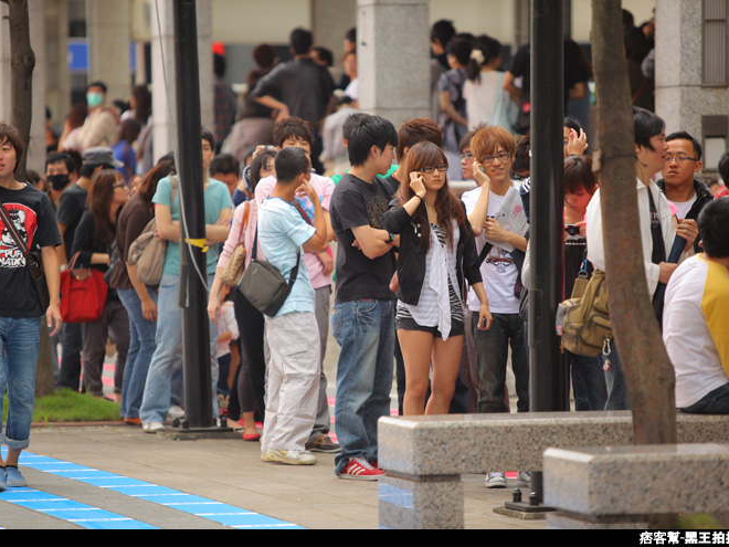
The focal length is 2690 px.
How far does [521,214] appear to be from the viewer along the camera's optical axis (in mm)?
16487

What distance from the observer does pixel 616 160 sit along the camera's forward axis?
11471 millimetres

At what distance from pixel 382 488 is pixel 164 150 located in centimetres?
2096

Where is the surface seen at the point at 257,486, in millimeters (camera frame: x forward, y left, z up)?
(15577, 617, -1234)

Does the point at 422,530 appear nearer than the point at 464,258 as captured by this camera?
Yes

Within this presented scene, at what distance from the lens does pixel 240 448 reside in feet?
62.4

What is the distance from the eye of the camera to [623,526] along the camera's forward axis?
10.1m

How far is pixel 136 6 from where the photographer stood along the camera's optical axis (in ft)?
180

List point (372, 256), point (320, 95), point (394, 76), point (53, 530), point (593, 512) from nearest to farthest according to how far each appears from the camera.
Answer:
point (593, 512)
point (53, 530)
point (372, 256)
point (394, 76)
point (320, 95)

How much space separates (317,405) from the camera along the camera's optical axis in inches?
739

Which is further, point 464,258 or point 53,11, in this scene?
point 53,11

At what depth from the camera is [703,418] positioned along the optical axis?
12332 mm

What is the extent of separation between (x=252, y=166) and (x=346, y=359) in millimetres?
3844

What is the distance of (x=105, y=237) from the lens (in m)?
24.2

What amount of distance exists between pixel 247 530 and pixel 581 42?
41409 mm

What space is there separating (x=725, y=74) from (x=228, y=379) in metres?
5.13

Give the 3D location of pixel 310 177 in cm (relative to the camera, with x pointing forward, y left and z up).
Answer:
(1898, 38, 68)

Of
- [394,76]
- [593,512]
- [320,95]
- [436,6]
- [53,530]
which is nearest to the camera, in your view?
[593,512]

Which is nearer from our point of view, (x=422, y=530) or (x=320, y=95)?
(x=422, y=530)

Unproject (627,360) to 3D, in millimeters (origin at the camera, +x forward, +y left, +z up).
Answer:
(11339, -1109, -367)

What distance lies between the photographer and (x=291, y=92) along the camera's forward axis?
106 feet

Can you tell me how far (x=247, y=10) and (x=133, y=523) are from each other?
45066 mm

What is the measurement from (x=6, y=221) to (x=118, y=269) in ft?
20.9
